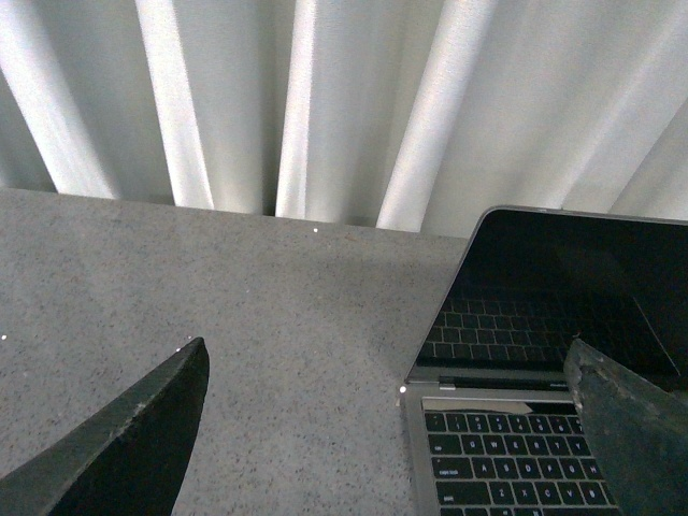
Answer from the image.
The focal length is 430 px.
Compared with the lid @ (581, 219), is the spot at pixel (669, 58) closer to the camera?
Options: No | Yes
No
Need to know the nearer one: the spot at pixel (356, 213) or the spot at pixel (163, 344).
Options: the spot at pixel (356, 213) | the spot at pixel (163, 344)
the spot at pixel (163, 344)
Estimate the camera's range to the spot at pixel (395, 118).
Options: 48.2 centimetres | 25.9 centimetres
48.2 centimetres
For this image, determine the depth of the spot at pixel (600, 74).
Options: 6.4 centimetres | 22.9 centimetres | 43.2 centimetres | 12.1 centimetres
43.2 centimetres
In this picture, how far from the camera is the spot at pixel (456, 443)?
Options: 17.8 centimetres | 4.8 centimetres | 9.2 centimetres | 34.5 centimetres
34.5 centimetres
